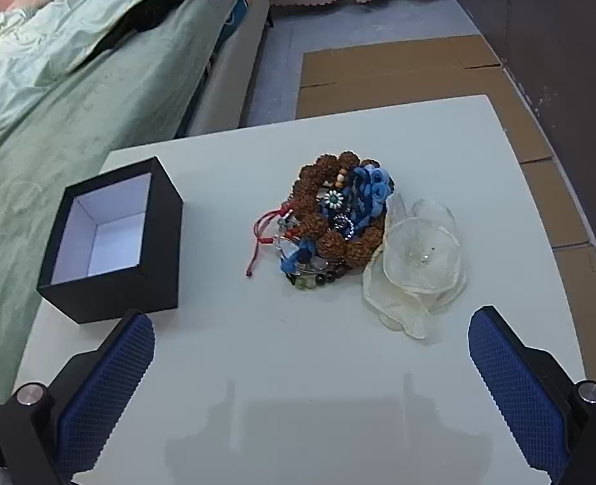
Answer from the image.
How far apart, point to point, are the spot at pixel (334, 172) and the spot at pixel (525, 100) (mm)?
985 millimetres.
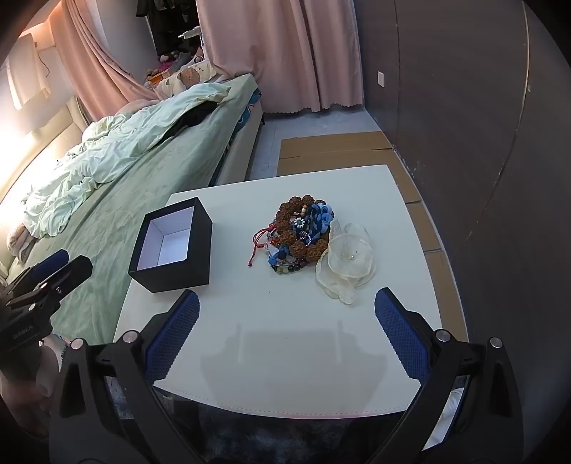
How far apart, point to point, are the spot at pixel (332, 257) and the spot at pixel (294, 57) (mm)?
1596 millimetres.
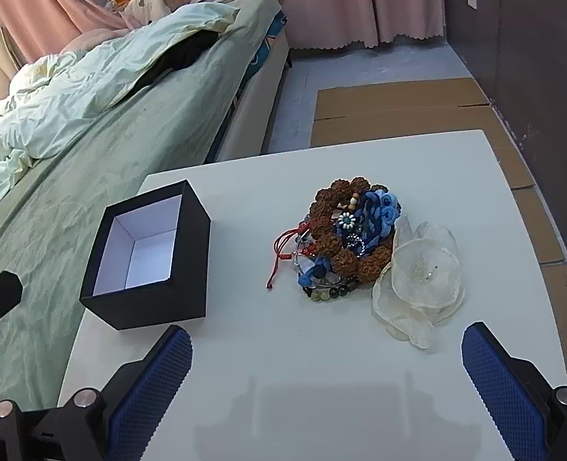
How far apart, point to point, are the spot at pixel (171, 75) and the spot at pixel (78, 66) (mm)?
699 millimetres.
